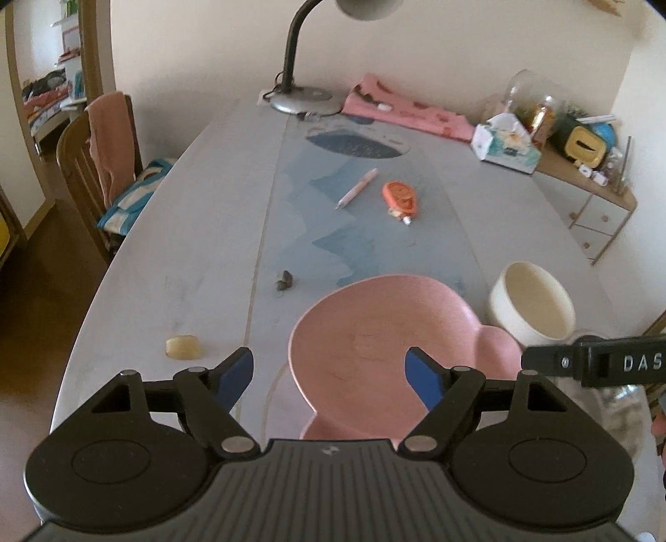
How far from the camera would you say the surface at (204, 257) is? Roughly 34.2 cm
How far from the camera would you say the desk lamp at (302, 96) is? Roughly 66.7 cm
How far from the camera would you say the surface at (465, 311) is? Roughly 30.4 cm
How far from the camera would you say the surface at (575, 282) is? Roughly 41.3 cm
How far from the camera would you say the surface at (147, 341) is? Roughly 26.4 cm
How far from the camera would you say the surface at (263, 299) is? Roughly 31.7 cm
